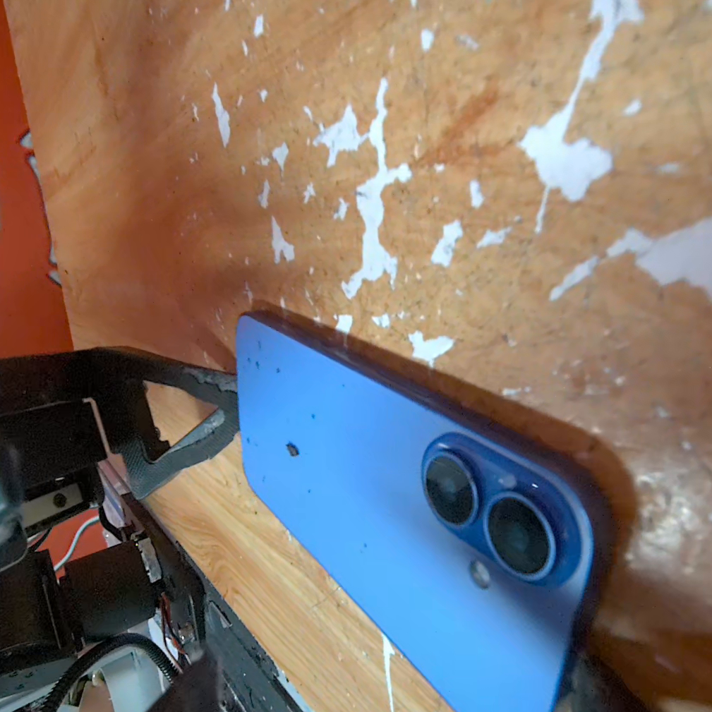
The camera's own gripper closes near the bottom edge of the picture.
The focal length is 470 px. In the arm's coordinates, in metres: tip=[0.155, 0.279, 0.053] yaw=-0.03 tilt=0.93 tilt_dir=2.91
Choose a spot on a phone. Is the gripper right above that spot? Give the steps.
Phone: at (459, 527)
Going straight down, the gripper lands at: (469, 626)
Error right in the image: about -0.003 m
Error up in the image: about 0.022 m
Image right, in the arm's axes = (cos(yaw), sin(yaw)) = (cos(-0.03), sin(-0.03)) = (1.000, -0.030)
Image up, in the arm's axes = (-sin(yaw), cos(yaw)) = (0.030, 1.000)
Move = error right * image right + error up * image up = -0.003 * (1.000, -0.030) + 0.022 * (0.030, 1.000) = (-0.002, 0.022) m
New position = tip + move = (0.155, 0.279) + (-0.002, 0.022) = (0.153, 0.301) m
Distance to move = sqrt((-0.002)^2 + 0.022^2) = 0.022 m
Lined up (within 0.02 m)? 0.022 >= 0.02, so no
